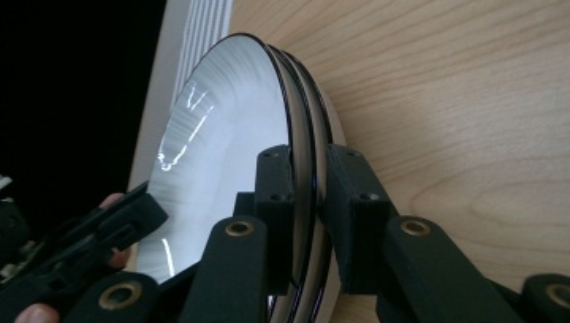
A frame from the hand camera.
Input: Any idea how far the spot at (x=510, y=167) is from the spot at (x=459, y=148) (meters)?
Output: Around 0.017 meters.
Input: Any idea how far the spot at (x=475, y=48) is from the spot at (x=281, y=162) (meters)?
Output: Around 0.082 meters.
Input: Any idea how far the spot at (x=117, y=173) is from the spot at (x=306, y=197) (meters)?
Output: Around 1.181 meters.
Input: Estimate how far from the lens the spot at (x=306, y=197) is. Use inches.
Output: 3.9 inches from the camera.
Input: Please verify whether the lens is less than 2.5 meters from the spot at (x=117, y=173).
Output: yes
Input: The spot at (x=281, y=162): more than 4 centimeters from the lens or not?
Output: yes
